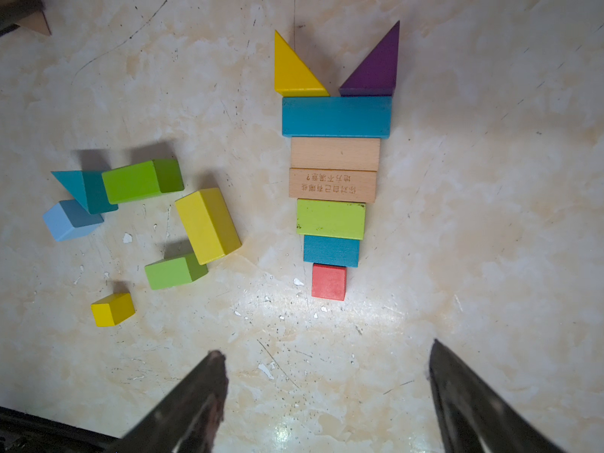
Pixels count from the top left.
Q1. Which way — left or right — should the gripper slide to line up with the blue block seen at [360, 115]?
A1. right

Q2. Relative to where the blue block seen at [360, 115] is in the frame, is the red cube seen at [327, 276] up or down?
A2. down

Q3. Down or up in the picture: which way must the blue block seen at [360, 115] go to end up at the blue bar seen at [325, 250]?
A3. down

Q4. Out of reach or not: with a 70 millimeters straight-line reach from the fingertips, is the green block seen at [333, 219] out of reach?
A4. Yes

